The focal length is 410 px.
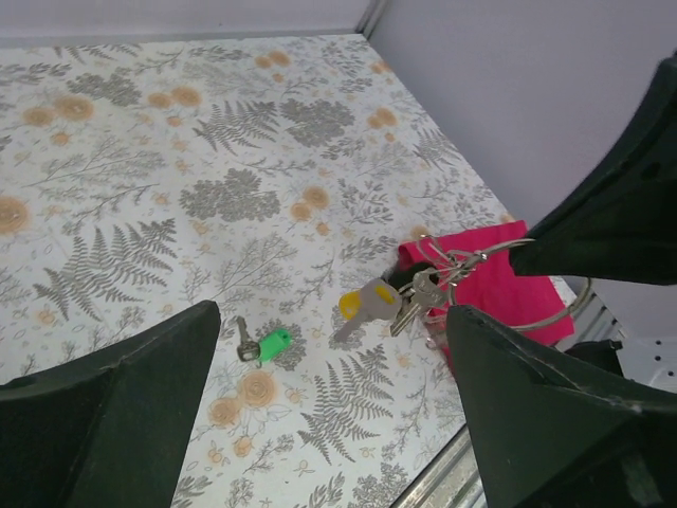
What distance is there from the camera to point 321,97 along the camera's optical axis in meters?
0.724

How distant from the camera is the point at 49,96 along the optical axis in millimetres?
499

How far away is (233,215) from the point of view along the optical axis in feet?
1.735

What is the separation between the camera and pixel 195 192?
0.521m

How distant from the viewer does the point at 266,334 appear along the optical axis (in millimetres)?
471

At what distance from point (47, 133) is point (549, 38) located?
0.767 metres

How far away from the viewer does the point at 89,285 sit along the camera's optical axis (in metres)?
0.415

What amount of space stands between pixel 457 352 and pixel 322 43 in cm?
81.9

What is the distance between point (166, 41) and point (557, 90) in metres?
0.657

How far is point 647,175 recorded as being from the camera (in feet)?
0.616

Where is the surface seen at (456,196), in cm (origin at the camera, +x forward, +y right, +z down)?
(75.3, 21.1, -11.5)

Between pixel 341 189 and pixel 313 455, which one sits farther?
pixel 341 189

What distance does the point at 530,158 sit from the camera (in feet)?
2.583

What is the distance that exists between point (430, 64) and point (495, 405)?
891 mm

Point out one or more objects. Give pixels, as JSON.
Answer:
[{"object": "keyring", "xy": [455, 265]}]

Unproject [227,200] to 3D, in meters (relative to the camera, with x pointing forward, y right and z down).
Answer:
(0.537, -0.148, -0.077)

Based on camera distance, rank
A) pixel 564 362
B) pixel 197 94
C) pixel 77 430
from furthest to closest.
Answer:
pixel 197 94 → pixel 564 362 → pixel 77 430

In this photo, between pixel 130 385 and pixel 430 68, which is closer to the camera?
pixel 130 385
